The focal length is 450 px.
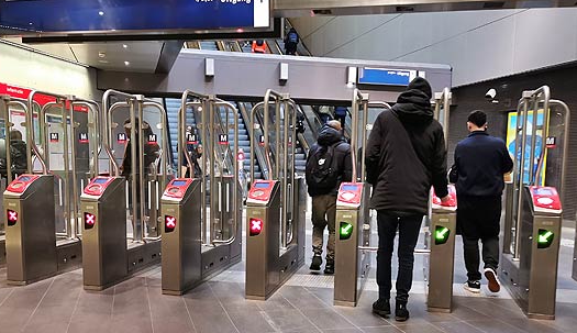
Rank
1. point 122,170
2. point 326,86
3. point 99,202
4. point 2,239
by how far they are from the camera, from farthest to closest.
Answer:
point 326,86, point 122,170, point 2,239, point 99,202

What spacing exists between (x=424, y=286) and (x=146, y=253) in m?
2.80

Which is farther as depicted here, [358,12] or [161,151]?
[161,151]

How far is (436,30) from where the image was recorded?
10.3m

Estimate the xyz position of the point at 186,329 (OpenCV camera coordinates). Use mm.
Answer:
(-686, 1092, 3016)

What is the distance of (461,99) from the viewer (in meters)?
9.86

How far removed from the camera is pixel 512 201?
4.48 m

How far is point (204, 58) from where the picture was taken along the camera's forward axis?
9439mm

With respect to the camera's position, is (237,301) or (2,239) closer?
(237,301)

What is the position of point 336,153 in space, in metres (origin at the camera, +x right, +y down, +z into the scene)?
(0.46, -0.12, 4.23)

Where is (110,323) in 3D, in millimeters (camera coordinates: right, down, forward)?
(-1228, 1085, 3109)

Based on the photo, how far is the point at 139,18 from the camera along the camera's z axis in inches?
167

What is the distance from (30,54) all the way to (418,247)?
264 inches

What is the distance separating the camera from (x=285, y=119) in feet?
14.1

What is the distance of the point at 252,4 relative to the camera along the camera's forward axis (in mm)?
4006

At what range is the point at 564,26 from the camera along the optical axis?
692 cm

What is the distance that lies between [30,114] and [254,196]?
8.09 ft

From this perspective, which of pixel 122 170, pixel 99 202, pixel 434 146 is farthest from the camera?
pixel 122 170

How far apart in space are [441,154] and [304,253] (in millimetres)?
2395

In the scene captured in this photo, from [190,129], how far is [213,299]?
5.24m

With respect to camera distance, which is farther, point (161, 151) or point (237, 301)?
point (161, 151)

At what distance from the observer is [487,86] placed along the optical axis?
8916mm

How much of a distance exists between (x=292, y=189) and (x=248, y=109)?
7.64 metres
